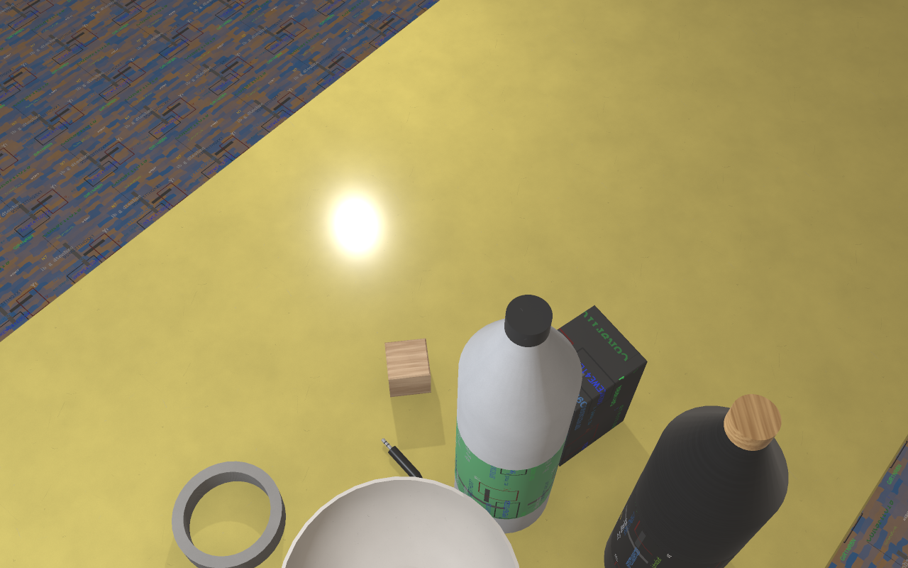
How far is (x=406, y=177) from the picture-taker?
40.84 inches

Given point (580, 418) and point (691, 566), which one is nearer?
point (691, 566)

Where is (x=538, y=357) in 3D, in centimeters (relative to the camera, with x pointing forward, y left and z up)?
(59.5, -5.5, -4.8)

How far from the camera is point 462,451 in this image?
0.717 m

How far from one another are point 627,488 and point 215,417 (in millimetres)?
396

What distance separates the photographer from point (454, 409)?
2.898 feet

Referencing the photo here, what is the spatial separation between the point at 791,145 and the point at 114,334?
78.4 cm

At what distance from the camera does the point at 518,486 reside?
71.8cm

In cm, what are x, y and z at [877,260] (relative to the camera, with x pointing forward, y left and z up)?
(98.4, -45.7, 2.6)

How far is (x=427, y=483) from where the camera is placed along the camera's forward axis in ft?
2.548

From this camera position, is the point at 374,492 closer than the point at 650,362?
Yes

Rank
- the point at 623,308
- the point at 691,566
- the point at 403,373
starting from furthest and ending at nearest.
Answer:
the point at 623,308, the point at 403,373, the point at 691,566

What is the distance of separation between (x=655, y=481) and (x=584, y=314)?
212 millimetres

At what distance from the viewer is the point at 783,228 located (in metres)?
1.005

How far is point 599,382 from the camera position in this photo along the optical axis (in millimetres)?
763

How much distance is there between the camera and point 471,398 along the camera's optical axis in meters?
0.630

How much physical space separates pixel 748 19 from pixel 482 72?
36.2cm

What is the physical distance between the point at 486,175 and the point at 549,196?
0.076 metres

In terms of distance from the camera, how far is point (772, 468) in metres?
0.573

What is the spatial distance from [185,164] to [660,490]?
74.62 inches

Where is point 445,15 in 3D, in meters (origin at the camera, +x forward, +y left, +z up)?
(1.183, 0.011, 0.348)

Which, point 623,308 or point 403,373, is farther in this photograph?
point 623,308

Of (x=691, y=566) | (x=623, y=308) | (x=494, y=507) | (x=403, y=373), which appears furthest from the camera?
(x=623, y=308)
